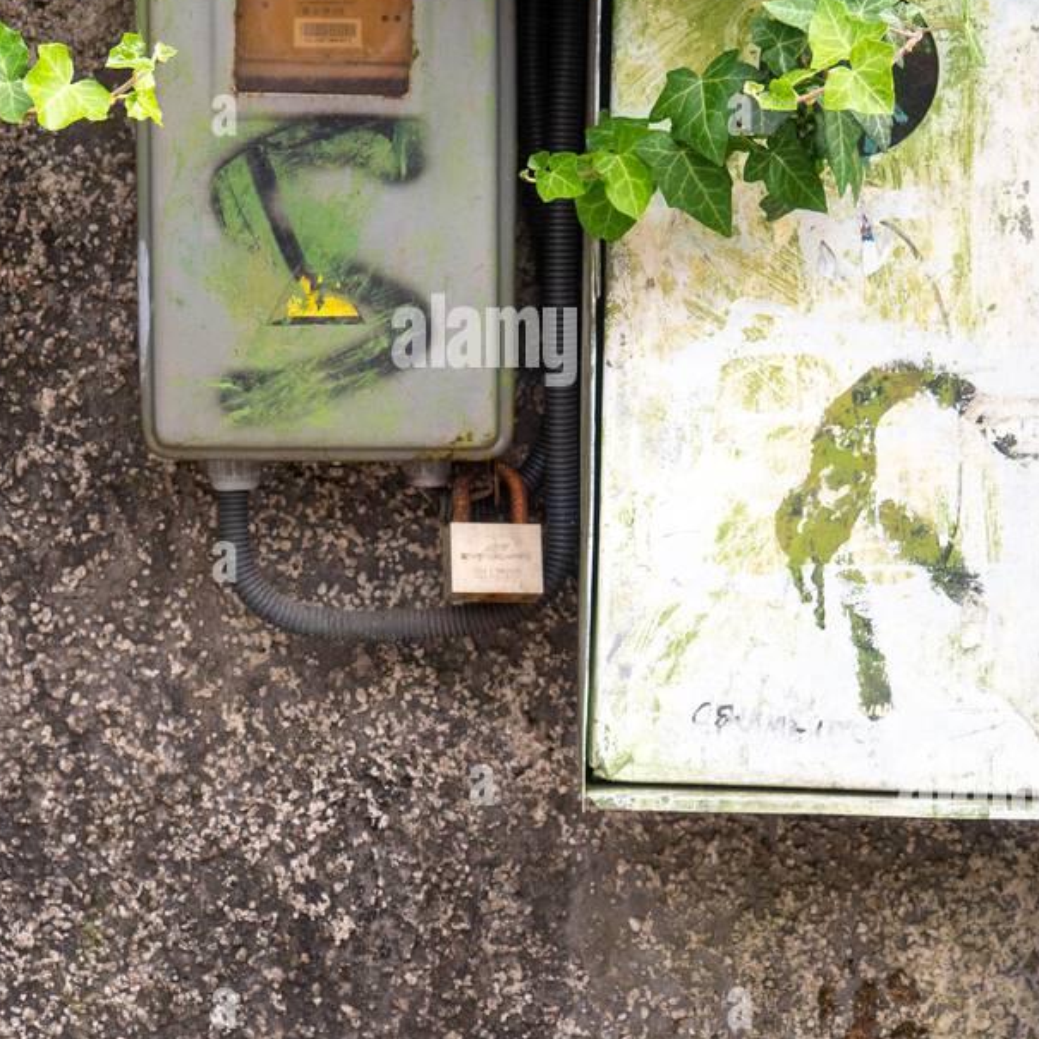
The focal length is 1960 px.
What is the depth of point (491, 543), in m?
2.469
